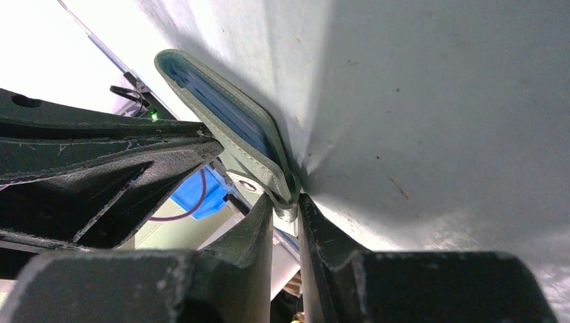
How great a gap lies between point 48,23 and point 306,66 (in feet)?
2.182

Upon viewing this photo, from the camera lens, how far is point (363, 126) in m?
0.064

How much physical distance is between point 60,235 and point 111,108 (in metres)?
0.721

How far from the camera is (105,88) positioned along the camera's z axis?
0.683m

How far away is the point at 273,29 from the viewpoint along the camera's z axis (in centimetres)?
6.3

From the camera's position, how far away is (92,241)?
13.9cm

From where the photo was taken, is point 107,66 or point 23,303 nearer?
point 23,303

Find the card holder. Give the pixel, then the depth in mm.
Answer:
(222, 121), 117 mm

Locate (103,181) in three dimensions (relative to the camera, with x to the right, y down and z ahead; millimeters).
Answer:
(-84, 8, 132)

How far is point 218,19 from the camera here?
80 millimetres

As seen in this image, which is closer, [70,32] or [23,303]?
[23,303]

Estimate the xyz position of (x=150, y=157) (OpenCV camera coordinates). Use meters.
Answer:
(-0.063, -0.003, 0.133)

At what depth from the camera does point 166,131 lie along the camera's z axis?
0.143m

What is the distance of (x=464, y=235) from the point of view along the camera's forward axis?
65 millimetres

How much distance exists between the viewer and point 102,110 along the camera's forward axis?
71.3 centimetres

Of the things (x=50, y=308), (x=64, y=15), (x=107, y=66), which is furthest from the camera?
(x=107, y=66)

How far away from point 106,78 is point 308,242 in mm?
756

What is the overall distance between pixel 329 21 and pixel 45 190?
0.134m
